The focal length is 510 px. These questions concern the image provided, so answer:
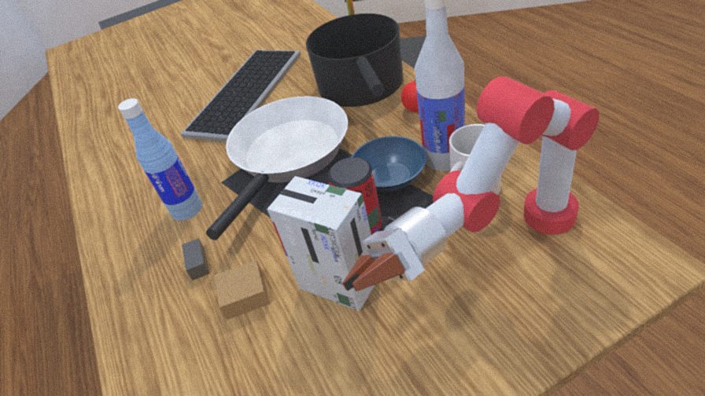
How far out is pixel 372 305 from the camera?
0.72 meters

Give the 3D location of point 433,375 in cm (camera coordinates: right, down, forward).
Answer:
(10.0, 22.1, 63.2)

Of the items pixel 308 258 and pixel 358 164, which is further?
pixel 358 164

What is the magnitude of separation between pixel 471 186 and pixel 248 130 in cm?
56.9

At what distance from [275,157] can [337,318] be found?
39.8 cm

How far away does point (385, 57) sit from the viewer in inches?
40.49

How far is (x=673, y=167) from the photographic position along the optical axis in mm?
2053

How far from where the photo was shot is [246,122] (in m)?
1.04

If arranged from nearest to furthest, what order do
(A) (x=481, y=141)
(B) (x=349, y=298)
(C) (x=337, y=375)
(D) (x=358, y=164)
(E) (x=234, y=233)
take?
(A) (x=481, y=141)
(C) (x=337, y=375)
(B) (x=349, y=298)
(D) (x=358, y=164)
(E) (x=234, y=233)

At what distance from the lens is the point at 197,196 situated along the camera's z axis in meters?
0.93

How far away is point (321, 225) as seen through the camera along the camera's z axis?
60.9 cm

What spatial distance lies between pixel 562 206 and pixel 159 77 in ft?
3.49

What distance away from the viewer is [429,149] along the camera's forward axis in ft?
2.88

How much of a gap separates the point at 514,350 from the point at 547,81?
227.9 centimetres

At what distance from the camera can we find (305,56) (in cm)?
128.7

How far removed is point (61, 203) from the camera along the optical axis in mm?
2577

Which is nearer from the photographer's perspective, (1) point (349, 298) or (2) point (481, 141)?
(2) point (481, 141)

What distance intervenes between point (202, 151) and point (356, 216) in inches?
21.49

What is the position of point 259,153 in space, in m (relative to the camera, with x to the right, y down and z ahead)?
(-0.186, -0.089, 1.017)

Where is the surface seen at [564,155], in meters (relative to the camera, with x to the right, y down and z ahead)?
(0.278, -0.055, 0.668)

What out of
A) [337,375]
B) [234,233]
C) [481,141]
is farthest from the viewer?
[234,233]

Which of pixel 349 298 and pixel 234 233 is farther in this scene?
pixel 234 233

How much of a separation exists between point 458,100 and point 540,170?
0.18 m
